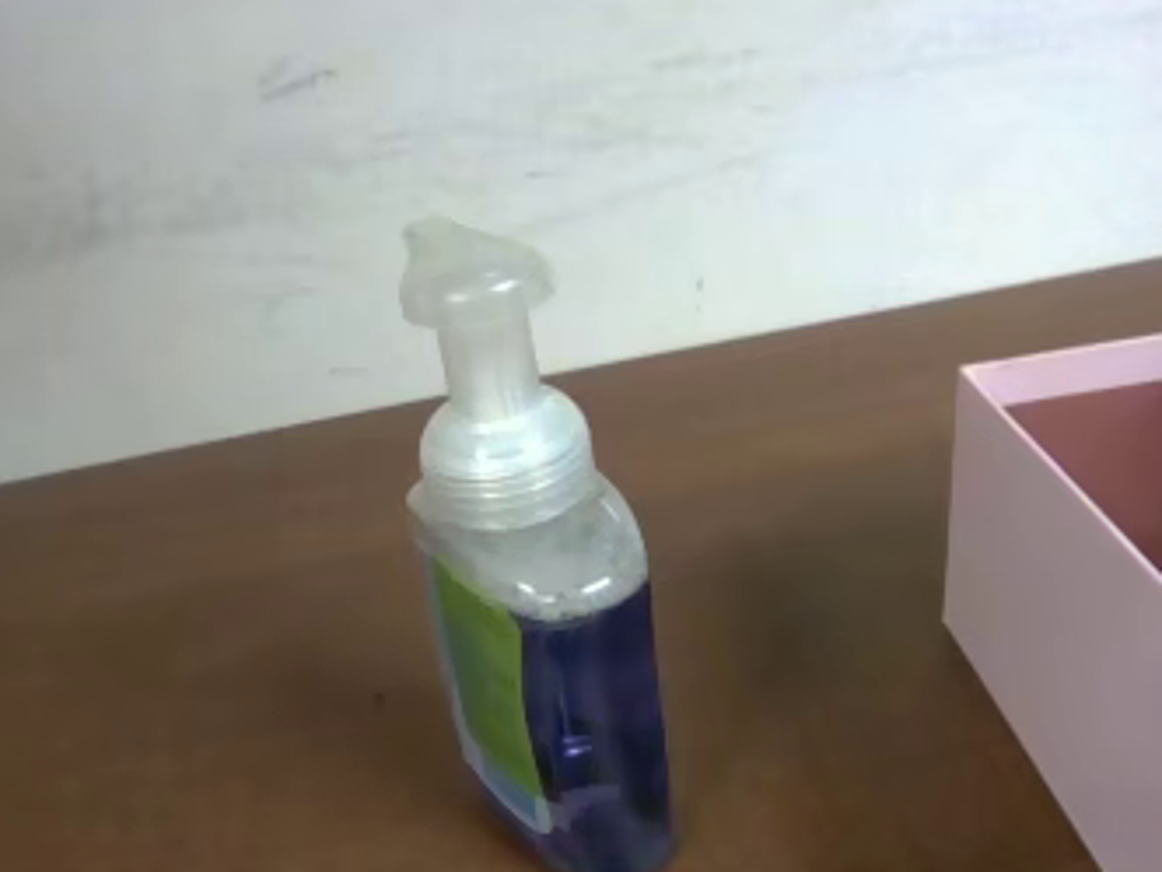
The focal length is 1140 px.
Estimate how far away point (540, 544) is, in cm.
26.1
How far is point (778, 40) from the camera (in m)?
0.546
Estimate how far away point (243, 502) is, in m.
0.562
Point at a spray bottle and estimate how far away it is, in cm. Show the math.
Pixel: (530, 537)
Endpoints: (427, 571), (636, 528)
Apparent size = √((636 − 427)² + (571 − 528)²) = 213 px
Actual size ≈ 5.1 cm
Distance from the camera = focal length × actual size / apparent size = 1140 × 5.1 / 213 = 27.3 cm
